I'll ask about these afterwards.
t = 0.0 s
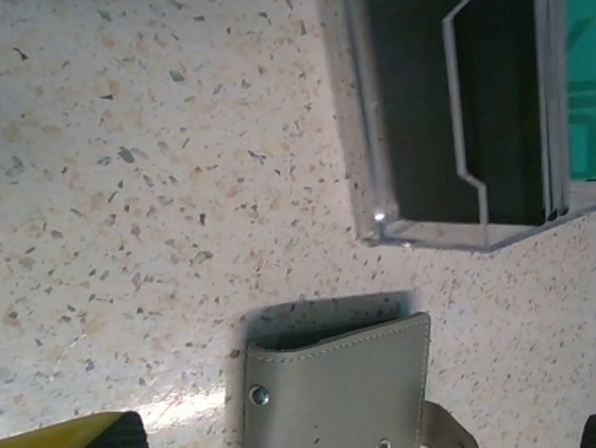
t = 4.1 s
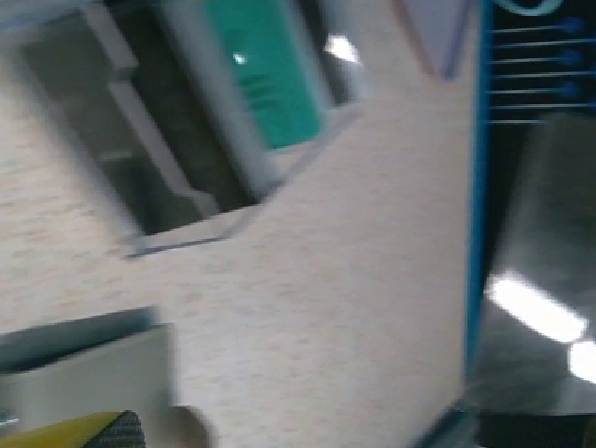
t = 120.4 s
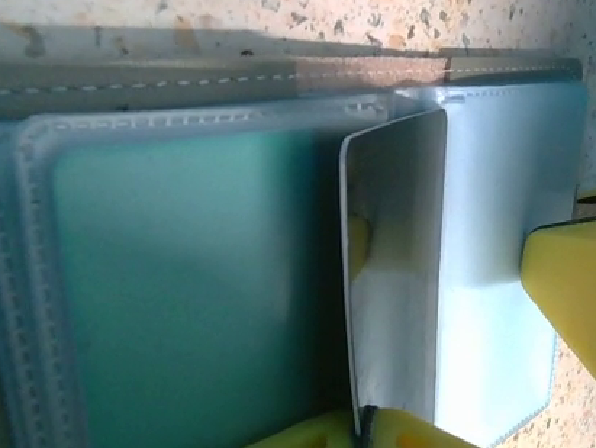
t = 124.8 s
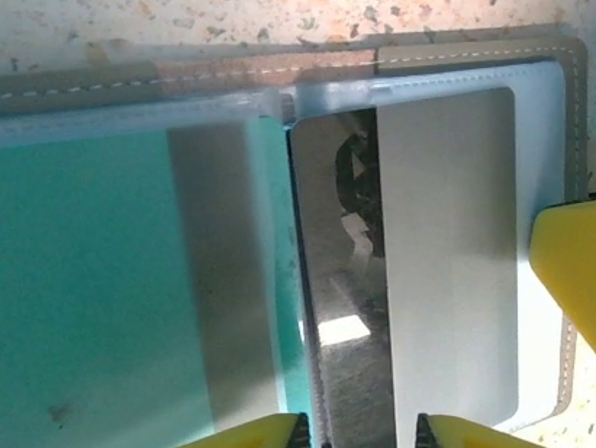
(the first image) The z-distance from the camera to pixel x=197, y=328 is 183 mm.
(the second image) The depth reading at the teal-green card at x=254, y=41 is 230 mm.
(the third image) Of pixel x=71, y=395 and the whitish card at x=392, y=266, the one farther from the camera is the whitish card at x=392, y=266.
